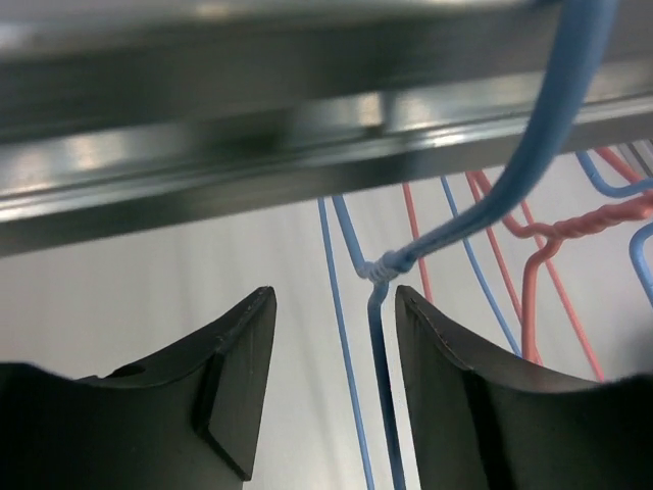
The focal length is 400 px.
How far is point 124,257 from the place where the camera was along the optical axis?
52.9 centimetres

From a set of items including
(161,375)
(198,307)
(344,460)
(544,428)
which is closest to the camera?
(544,428)

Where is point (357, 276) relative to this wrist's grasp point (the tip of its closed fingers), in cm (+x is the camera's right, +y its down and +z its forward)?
(3.4, 2.3, 39.8)

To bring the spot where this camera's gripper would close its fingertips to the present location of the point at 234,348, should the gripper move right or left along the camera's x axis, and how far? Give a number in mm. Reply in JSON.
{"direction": "left", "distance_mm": 23}

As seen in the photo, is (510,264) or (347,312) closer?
(347,312)

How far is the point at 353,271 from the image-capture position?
1.801 ft

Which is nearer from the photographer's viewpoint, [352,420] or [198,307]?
[352,420]

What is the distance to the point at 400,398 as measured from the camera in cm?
48.5

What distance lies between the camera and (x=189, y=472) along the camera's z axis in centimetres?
7.2

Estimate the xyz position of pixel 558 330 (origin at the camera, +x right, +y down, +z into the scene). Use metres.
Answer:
(0.310, 0.116, 0.540)

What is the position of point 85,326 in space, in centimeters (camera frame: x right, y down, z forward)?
(-30.6, 10.0, 48.9)

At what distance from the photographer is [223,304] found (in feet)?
1.692

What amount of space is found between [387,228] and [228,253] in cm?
22.8

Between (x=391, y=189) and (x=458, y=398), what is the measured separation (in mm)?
549

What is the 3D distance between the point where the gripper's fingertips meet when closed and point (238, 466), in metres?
0.067

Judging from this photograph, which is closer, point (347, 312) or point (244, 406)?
point (244, 406)

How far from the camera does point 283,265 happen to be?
21.42 inches

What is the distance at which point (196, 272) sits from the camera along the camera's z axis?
20.86 inches

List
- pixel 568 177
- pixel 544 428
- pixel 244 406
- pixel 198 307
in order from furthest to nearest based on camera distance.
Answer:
pixel 568 177, pixel 198 307, pixel 244 406, pixel 544 428

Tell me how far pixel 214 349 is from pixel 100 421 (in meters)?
0.040

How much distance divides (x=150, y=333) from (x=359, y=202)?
33.3 cm

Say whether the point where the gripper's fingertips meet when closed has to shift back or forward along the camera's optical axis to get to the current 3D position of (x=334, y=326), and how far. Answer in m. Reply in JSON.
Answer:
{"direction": "forward", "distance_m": 0.367}

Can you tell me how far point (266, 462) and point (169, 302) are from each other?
228 mm

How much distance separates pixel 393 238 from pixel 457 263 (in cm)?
9.8

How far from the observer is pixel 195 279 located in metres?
0.526

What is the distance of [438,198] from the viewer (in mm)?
608

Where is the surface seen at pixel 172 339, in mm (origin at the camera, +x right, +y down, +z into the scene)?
(-197, 116, 493)
